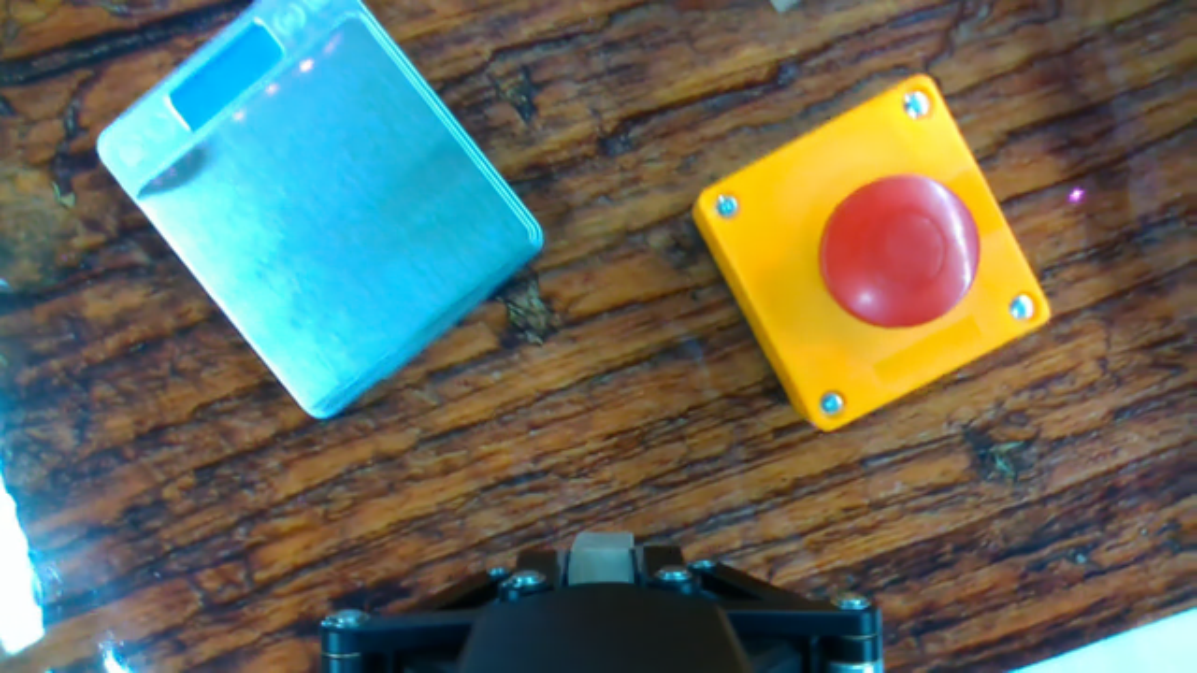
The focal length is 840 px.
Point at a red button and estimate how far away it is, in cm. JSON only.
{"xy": [900, 255], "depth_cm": 20.7}
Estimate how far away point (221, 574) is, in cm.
30.8
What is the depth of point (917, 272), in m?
0.21
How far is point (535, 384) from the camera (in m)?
0.30
